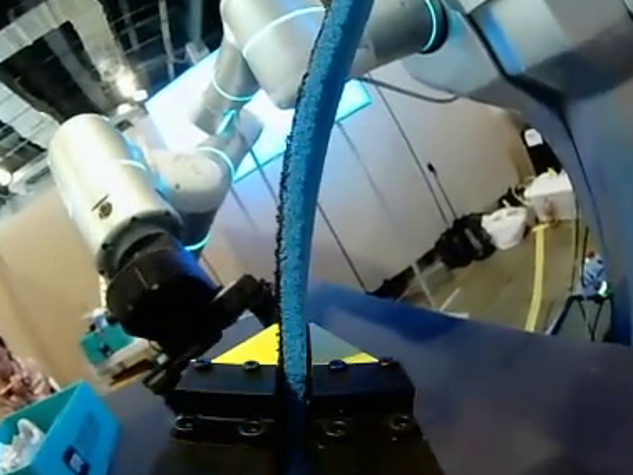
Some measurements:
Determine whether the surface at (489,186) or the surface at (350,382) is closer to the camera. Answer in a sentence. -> Comparing the surface at (489,186) and the surface at (350,382), the smaller distance from the camera belongs to the surface at (350,382).
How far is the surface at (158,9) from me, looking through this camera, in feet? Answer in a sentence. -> Measured from the camera, the surface at (158,9) is 14.8 feet away.
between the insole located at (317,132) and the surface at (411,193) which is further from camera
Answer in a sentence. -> Looking at the insole located at (317,132) and the surface at (411,193), the one further back is the surface at (411,193).
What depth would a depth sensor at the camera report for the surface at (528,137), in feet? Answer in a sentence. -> Seen from the camera, the surface at (528,137) lies at a depth of 6.9 feet.
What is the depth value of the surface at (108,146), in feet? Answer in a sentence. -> From where the picture was taken, the surface at (108,146) is about 1.0 feet away.
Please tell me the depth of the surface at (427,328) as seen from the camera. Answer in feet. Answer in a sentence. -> In camera coordinates, the surface at (427,328) has a depth of 1.7 feet.
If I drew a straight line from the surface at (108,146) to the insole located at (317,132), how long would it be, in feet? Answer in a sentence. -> A straight line from the surface at (108,146) to the insole located at (317,132) would be 1.0 feet long.
